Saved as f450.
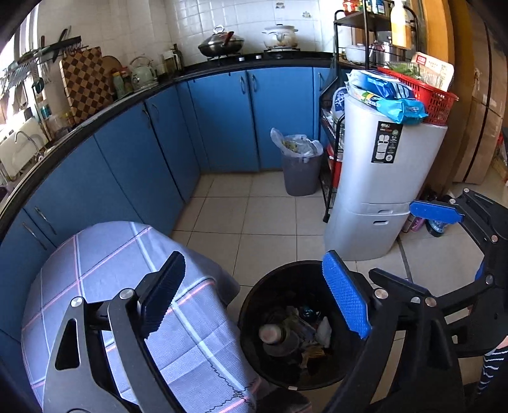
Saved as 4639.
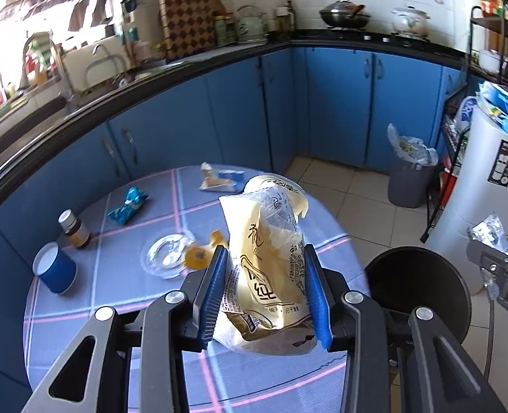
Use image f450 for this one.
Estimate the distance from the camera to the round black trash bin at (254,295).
roughly 294 millimetres
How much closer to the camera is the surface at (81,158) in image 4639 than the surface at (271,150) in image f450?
838 millimetres
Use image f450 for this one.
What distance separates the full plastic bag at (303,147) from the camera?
roughly 1044 millimetres
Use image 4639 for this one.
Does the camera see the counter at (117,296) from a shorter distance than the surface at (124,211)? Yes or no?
yes
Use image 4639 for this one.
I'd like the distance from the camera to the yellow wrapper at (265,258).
roughly 100 millimetres
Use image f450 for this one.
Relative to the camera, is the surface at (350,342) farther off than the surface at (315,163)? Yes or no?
no
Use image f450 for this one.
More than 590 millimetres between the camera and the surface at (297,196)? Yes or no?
yes
